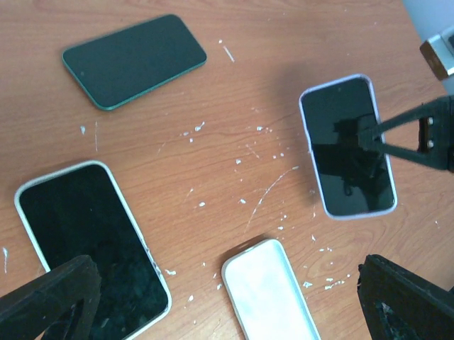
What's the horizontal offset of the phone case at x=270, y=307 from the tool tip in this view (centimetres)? right 4.5 centimetres
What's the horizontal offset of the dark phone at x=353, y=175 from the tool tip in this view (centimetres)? right 13.8 centimetres
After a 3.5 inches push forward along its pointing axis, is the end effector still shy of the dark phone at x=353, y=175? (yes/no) yes
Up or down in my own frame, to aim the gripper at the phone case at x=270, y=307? down
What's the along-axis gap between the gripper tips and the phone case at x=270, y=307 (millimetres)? 131 millimetres
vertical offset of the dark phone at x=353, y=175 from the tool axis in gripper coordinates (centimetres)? down 6.0 centimetres
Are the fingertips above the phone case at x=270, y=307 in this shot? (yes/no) yes
